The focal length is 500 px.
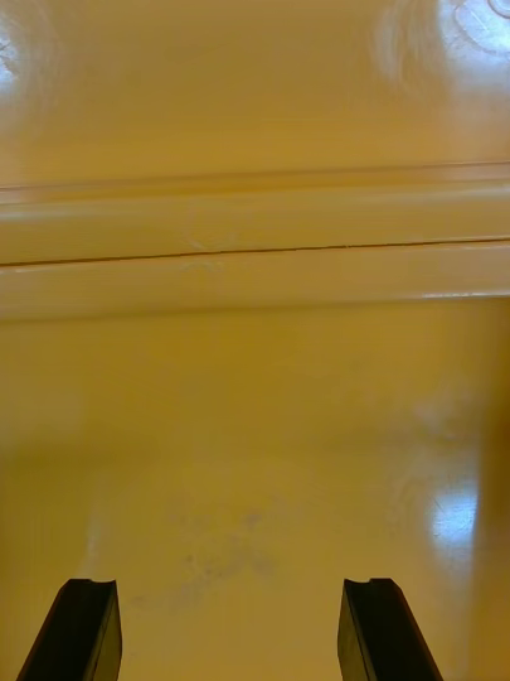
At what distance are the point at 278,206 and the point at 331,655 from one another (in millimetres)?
243

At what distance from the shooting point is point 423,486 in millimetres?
233

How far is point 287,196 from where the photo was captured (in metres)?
0.131

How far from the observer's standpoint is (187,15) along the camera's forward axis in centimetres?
17.0

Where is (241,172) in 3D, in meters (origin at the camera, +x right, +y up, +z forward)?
(-0.005, 0.063, 0.187)

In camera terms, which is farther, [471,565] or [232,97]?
[471,565]

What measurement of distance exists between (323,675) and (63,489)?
17.4 centimetres

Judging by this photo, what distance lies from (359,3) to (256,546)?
22.7 centimetres

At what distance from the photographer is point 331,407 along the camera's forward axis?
0.218 metres

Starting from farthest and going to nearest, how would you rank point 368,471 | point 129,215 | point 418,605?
point 418,605, point 368,471, point 129,215

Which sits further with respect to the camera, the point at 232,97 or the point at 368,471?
the point at 368,471

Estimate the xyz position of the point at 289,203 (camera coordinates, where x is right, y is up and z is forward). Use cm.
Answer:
(0.9, 3.6, 13.2)

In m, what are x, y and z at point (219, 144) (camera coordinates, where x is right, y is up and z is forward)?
(-0.013, 0.072, 0.183)

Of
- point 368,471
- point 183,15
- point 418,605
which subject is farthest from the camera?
point 418,605

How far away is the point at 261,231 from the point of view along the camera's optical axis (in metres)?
0.133

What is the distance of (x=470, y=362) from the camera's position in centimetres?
21.6

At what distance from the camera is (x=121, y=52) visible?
172 mm

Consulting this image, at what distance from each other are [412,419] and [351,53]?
0.147 meters

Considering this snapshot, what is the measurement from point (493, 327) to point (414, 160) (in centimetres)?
7.7

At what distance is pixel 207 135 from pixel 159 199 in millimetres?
65

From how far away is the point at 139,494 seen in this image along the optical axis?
0.741 ft

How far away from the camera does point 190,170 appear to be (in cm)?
18.5

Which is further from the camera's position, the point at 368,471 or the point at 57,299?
the point at 368,471
